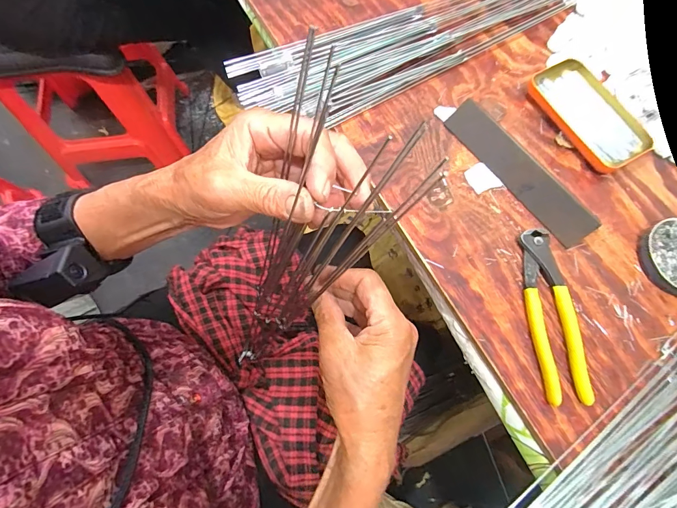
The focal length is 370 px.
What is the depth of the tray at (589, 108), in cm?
43.8
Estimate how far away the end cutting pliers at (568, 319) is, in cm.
35.8
